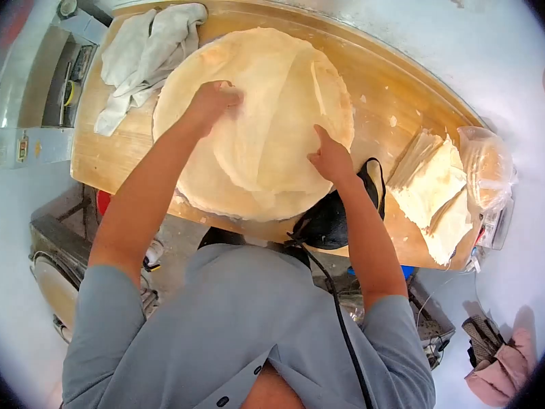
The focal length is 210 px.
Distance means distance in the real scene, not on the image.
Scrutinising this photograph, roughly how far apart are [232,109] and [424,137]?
628 mm

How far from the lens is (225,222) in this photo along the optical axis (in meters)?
0.630

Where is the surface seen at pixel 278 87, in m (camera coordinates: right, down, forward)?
(0.018, -0.292, 0.467)

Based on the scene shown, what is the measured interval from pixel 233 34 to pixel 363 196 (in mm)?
491

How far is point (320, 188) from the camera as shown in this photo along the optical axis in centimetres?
52.1

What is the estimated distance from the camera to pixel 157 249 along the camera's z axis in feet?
4.157

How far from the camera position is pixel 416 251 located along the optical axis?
0.704 m

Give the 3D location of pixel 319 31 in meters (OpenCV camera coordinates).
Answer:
(0.154, -0.538, 0.480)

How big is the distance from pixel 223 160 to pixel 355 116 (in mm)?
436

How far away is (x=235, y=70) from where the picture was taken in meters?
0.436

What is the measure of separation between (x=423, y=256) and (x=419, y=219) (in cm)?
29.3

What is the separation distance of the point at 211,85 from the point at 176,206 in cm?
41.4

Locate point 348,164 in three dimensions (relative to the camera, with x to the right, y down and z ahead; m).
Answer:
(0.155, -0.080, 0.404)

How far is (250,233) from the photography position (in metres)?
0.649

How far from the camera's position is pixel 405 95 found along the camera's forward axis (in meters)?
0.552

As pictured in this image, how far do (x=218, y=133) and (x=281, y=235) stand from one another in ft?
1.218

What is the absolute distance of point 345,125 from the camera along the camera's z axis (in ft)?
1.590

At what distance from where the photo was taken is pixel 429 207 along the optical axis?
53.0 cm
